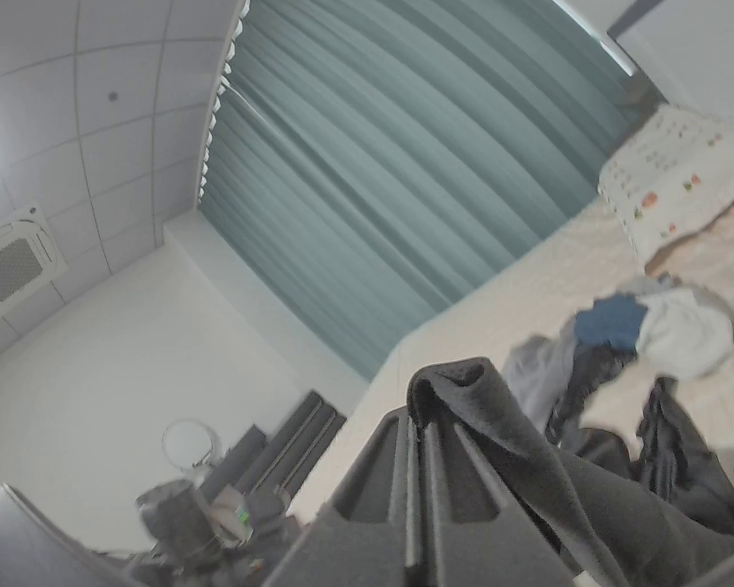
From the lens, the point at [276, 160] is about 2.16 metres away.
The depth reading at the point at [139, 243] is 2.82 metres.
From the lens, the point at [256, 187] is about 2.46 metres away.
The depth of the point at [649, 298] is 0.35 metres.
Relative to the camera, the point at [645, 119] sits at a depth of 0.75 metres.
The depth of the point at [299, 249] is 2.60 metres.
